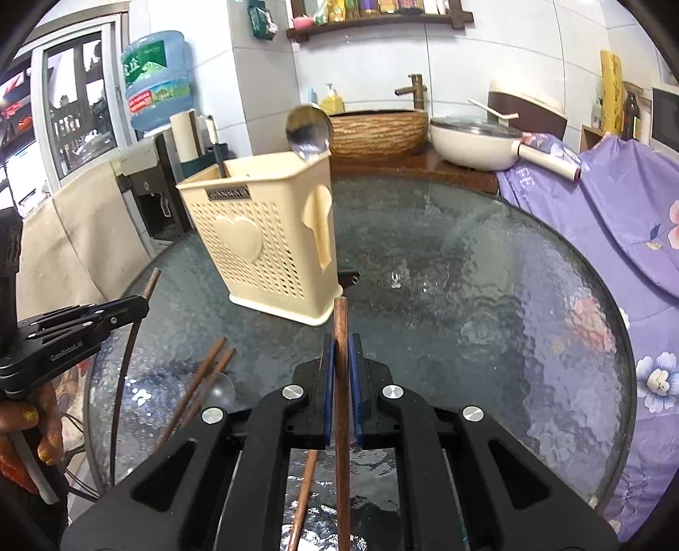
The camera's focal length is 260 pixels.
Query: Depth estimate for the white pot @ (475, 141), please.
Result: 52.6 cm
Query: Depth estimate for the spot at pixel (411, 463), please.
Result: 4.5 cm
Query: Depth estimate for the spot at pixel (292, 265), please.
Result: 22.0 cm
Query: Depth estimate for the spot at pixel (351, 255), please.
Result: 35.6 cm
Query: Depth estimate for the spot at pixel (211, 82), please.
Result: 68.3 cm
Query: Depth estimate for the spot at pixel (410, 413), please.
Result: 6.3 cm
